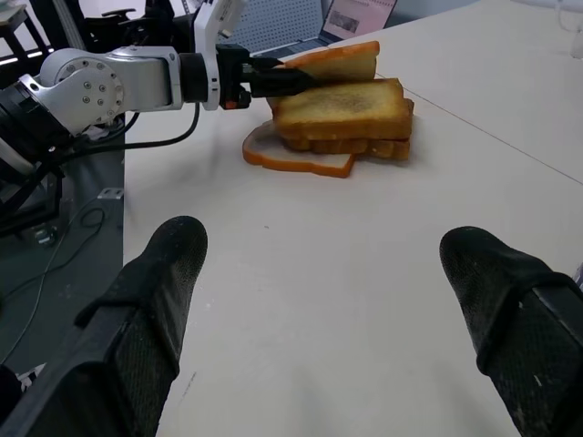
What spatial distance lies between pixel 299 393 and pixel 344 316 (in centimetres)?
5.8

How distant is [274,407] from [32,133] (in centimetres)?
29.0

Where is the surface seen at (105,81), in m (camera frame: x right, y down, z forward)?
(-0.163, -0.124, 0.317)

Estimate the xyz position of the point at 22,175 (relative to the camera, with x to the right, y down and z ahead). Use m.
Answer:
(-0.230, -0.039, 0.307)

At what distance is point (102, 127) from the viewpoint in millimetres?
346

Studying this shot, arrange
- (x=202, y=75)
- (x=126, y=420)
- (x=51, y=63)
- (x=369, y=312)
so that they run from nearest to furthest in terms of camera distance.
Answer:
(x=126, y=420), (x=369, y=312), (x=51, y=63), (x=202, y=75)

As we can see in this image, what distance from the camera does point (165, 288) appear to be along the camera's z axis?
0.074 meters

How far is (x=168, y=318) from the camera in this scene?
2.92 inches

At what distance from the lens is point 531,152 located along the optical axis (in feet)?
1.137

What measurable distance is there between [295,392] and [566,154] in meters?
0.334

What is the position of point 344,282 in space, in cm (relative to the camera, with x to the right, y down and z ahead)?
(4.1, 4.5, 25.8)

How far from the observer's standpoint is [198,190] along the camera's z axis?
38.5 cm

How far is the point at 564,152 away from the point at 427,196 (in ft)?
0.478

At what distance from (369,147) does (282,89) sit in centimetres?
11.6

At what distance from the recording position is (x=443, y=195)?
31.9 cm

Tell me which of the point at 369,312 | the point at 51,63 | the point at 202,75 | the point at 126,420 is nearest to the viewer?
the point at 126,420

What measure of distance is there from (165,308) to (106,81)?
0.313 metres

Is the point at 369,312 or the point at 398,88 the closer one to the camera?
the point at 369,312

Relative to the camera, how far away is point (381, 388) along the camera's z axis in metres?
0.198

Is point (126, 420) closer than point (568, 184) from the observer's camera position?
Yes

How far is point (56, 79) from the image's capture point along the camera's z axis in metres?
0.299

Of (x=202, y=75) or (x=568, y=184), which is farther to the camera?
(x=202, y=75)

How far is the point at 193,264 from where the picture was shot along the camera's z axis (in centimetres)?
9.3
